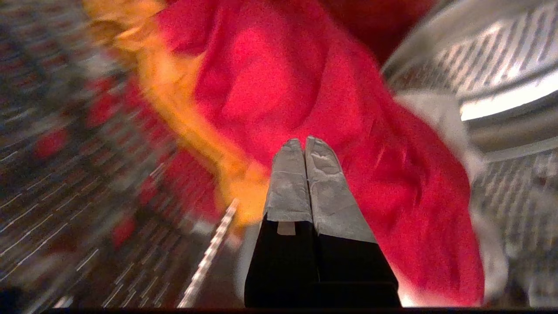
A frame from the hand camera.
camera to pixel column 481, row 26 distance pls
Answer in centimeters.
26.7 cm
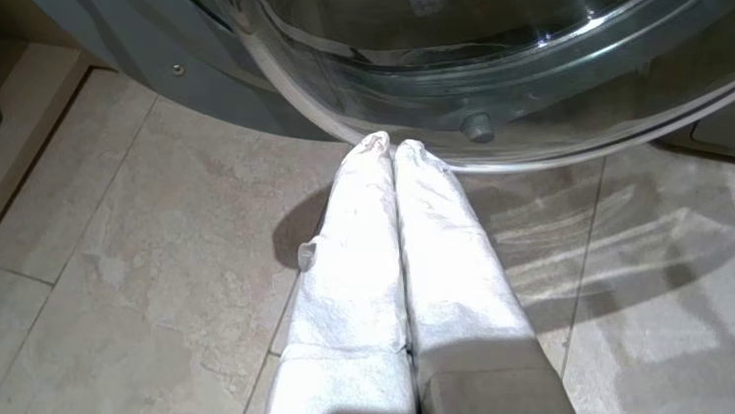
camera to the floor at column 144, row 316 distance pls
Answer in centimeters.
83.6 cm
